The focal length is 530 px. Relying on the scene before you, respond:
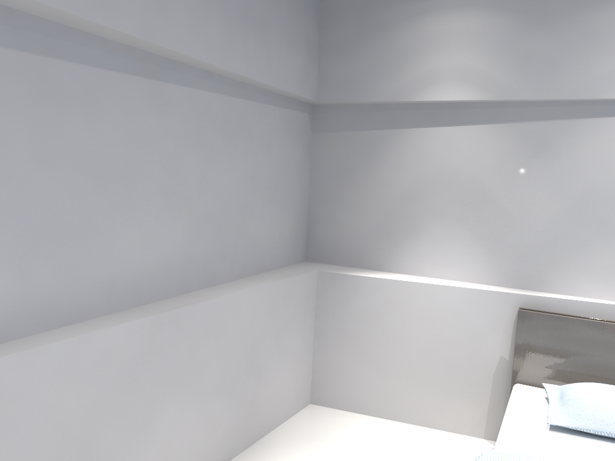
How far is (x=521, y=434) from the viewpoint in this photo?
2.35 meters

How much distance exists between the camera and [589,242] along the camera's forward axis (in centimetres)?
299

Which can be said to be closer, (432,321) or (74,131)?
(74,131)

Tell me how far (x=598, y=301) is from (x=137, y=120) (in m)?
2.57

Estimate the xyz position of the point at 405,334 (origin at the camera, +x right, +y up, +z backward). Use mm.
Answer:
(602, -643, -3288)

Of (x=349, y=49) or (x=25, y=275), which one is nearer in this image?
(x=25, y=275)

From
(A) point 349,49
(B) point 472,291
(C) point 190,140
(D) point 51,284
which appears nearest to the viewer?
(D) point 51,284

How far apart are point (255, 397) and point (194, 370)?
0.60 metres

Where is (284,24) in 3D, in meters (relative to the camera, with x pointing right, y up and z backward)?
(-0.13, 1.18, -3.06)

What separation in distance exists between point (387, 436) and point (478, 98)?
2066mm

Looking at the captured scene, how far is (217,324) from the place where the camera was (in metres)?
2.60

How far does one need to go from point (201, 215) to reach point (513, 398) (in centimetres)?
185

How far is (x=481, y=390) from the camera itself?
3158mm

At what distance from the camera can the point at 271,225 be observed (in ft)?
10.9

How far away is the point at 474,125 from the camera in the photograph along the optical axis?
3.22m

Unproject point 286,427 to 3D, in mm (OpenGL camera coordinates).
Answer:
(-125, -1183, -3204)

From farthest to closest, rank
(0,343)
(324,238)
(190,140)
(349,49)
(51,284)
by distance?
(324,238) → (349,49) → (190,140) → (51,284) → (0,343)

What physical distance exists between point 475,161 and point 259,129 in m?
1.31

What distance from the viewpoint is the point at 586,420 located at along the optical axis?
2354mm

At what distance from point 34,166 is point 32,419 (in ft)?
2.81

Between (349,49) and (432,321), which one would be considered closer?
(432,321)

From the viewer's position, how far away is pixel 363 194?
357 centimetres

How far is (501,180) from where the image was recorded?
10.4 feet
